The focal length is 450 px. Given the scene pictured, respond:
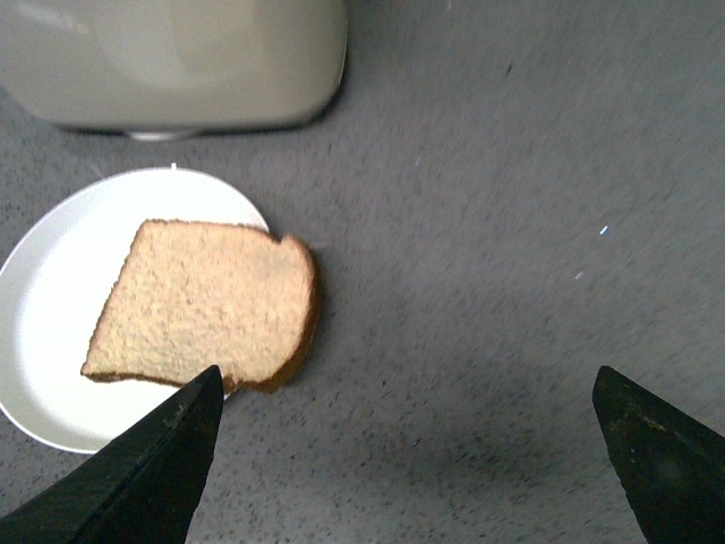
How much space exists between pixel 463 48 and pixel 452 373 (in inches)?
10.94

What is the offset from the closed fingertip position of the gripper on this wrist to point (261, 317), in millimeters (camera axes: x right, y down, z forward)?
(-65, 0, 152)

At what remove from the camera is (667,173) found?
317 millimetres

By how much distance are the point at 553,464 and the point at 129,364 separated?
0.24 metres

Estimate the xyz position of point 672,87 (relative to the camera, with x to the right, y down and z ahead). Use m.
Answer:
(0.243, -0.149, 0.351)

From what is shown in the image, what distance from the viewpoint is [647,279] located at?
0.933ft

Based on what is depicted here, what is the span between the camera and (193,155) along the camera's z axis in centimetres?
34.5

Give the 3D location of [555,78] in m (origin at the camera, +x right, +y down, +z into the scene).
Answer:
(0.155, -0.160, 0.361)

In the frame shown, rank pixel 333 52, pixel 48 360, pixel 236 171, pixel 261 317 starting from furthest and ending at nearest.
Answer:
pixel 236 171 > pixel 333 52 > pixel 48 360 > pixel 261 317

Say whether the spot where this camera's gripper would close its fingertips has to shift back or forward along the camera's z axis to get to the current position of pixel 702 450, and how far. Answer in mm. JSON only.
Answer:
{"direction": "back", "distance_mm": 28}

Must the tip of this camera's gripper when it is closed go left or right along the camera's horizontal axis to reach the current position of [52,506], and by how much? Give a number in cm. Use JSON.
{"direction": "left", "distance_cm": 5.0}

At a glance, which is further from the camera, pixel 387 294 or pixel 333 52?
pixel 333 52

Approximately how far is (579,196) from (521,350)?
12.2 centimetres

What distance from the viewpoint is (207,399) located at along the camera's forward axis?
90mm

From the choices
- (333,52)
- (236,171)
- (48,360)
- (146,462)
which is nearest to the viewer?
(146,462)

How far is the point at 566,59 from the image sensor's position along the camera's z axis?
1.212ft

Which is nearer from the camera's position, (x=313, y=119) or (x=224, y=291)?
(x=224, y=291)

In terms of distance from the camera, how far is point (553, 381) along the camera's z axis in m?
0.26

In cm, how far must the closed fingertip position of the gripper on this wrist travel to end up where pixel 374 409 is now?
16.9

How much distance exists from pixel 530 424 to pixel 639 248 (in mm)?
140

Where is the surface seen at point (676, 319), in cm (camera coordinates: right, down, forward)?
(19.2, 2.5, 27.3)

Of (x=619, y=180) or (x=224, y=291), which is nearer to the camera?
(x=224, y=291)

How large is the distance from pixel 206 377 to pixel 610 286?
269mm

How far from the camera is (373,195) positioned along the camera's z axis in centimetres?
32.1

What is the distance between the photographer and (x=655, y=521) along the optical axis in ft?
0.27

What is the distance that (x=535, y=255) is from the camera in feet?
0.97

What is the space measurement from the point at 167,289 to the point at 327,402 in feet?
0.39
